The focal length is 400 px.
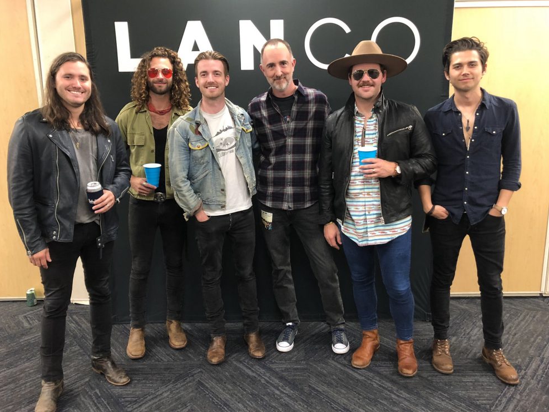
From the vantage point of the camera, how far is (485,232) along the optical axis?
2277mm

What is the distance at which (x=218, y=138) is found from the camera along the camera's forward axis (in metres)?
2.40

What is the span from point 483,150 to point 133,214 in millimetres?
2139

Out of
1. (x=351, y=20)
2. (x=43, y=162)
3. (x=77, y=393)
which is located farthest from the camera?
(x=351, y=20)

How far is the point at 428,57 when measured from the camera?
9.29 ft

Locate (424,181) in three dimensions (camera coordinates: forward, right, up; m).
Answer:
(2.37, 0.88, 0.14)

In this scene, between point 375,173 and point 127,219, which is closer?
point 375,173

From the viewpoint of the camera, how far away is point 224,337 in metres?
2.74

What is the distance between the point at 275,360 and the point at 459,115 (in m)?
1.89

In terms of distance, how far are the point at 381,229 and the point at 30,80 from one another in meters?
3.01

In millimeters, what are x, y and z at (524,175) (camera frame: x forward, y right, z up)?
(3336, 2079, 250)

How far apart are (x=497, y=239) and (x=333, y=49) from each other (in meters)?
1.64

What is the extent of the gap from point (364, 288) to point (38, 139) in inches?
79.1

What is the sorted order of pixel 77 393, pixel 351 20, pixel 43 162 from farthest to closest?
pixel 351 20 > pixel 77 393 > pixel 43 162

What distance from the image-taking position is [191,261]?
3.13m

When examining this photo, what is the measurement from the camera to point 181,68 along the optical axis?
2.57m

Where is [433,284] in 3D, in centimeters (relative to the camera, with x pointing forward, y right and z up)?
(254, 100, -50)

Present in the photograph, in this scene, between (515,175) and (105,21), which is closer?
(515,175)

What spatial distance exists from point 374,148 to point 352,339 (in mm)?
1470

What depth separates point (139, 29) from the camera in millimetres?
2804

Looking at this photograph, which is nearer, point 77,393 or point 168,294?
point 77,393

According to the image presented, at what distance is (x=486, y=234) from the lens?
2281 mm

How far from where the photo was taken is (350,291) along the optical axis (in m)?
3.15
